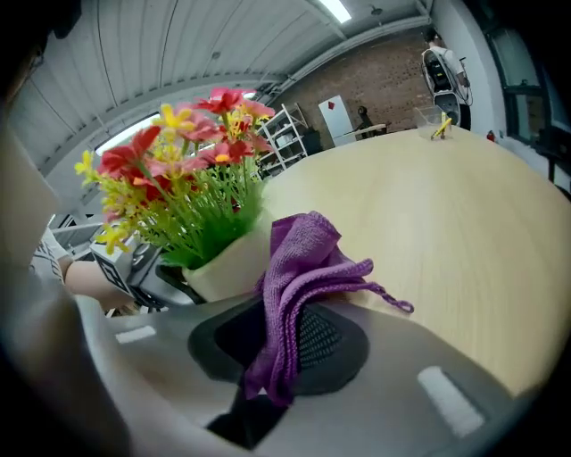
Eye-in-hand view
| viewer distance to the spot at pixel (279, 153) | 168 inches |
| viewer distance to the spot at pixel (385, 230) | 6 inches |
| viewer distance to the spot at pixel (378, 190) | 9 inches |
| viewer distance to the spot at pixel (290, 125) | 126 inches |
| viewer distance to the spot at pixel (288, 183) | 23 inches |
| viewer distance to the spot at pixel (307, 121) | 134 inches |
